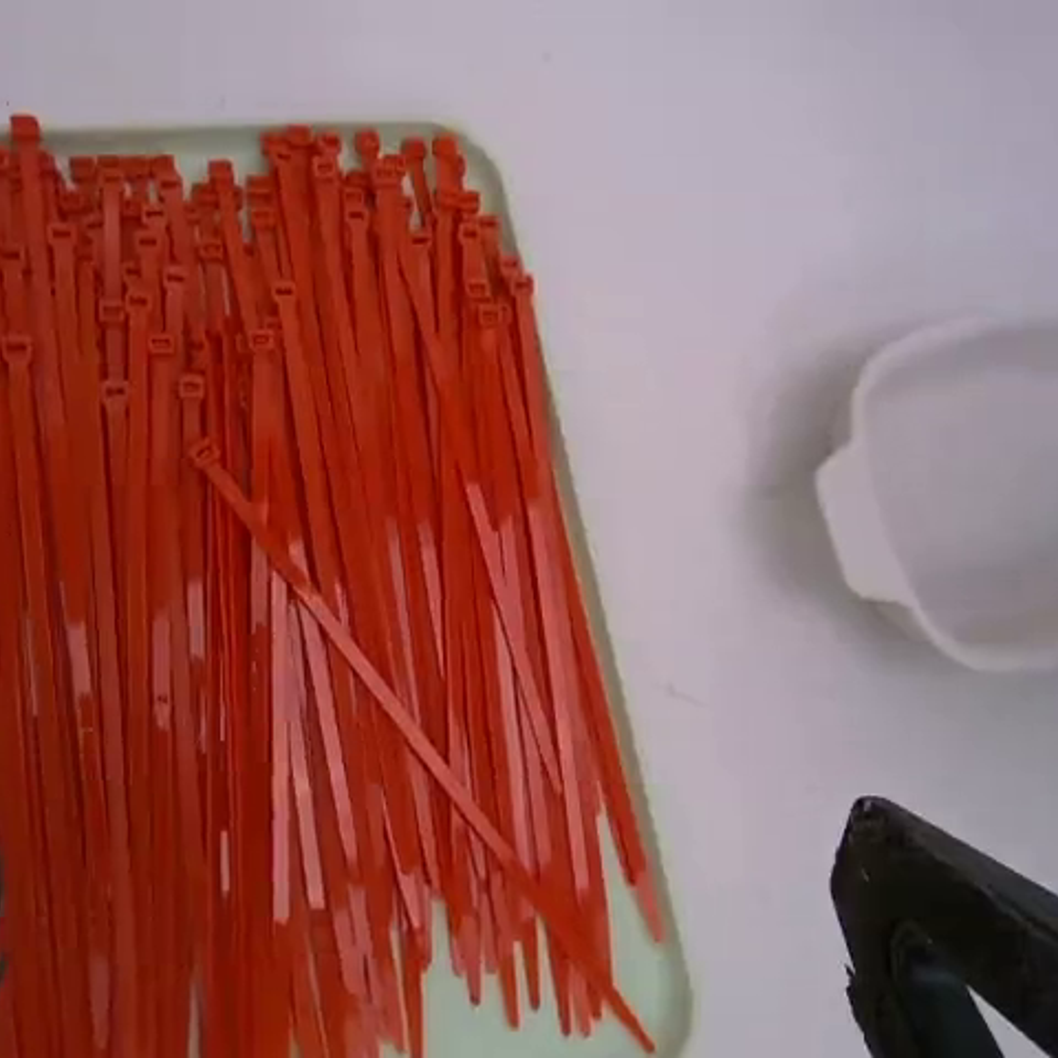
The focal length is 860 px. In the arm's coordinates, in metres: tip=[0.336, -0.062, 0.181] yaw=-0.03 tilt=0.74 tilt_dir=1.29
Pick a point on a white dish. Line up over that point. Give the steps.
White dish: at (981, 488)
Spot straight below the gripper: (283, 794)
Gap right in the image ≈ 0.316 m
Gap up in the image ≈ 0.131 m
Image right, in the arm's axes = (cos(yaw), sin(yaw)) = (cos(-0.03), sin(-0.03)) = (1.000, -0.030)
Image up, in the arm's axes = (-sin(yaw), cos(yaw)) = (0.030, 1.000)
Move = gap right × image right + gap up × image up = 0.316 × (1.000, -0.030) + 0.131 × (0.030, 1.000) = (0.320, 0.122) m
Target = tip + move = (0.336, -0.062) + (0.320, 0.122) = (0.656, 0.060) m
Distance to move = √(0.320² + 0.122²) = 0.342 m
Already lined up (within 0.02 m)? 0.342 ≥ 0.02, so no
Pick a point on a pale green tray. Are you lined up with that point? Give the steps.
Pale green tray: at (585, 554)
Spot straight below the gripper: (283, 794)
Gap right in the image ≈ 0.115 m
Gap up in the image ≈ 0.090 m
Image right, in the arm's axes = (cos(yaw), sin(yaw)) = (cos(-0.03), sin(-0.03)) = (1.000, -0.030)
Image up, in the arm's axes = (-sin(yaw), cos(yaw)) = (0.030, 1.000)
Move = gap right × image right + gap up × image up = 0.115 × (1.000, -0.030) + 0.090 × (0.030, 1.000) = (0.118, 0.087) m
Target = tip + move = (0.336, -0.062) + (0.118, 0.087) = (0.454, 0.025) m
Distance to move = √(0.118² + 0.087²) = 0.147 m
Lined up (within 0.02 m)? 0.147 ≥ 0.02, so no
